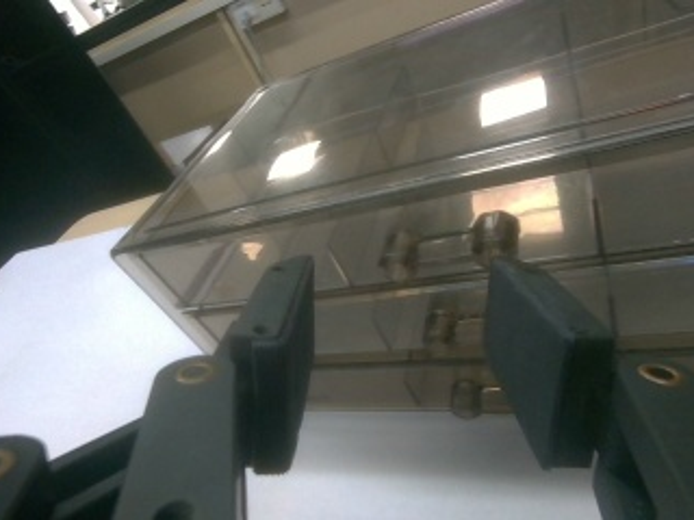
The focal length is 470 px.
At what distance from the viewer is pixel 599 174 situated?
94mm

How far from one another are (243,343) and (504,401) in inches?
4.71

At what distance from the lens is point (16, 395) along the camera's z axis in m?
0.341

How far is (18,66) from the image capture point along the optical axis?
113.5 cm

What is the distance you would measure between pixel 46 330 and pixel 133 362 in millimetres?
144

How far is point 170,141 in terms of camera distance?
2.534 metres

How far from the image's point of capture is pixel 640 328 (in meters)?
0.114

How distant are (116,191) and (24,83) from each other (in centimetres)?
31.5

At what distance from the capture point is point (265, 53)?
162.0cm

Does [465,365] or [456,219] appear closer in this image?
[456,219]

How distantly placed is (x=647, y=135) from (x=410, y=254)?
0.057 meters

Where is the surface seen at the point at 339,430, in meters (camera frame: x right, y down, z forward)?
(-0.003, 0.073, 0.202)

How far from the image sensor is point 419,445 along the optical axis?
0.181 meters

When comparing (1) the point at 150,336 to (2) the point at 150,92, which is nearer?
(1) the point at 150,336

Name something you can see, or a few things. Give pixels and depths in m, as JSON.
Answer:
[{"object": "box", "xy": [571, 139], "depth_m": 0.091}]

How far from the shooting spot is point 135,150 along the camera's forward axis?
135.1cm

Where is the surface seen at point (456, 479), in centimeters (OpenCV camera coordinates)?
(3.9, 7.8, 16.6)
